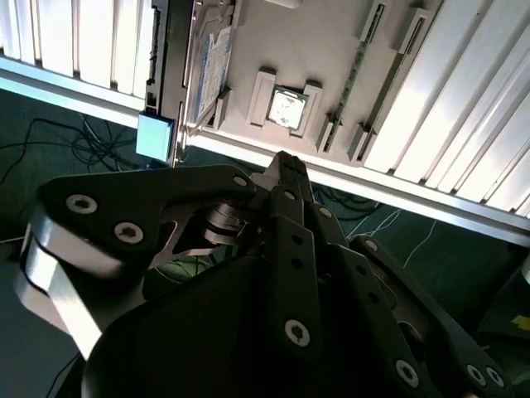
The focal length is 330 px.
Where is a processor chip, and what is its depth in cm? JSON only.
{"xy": [287, 107], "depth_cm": 32.6}
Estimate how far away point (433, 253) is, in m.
1.49
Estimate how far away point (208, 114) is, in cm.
27.6
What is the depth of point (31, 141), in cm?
130.2
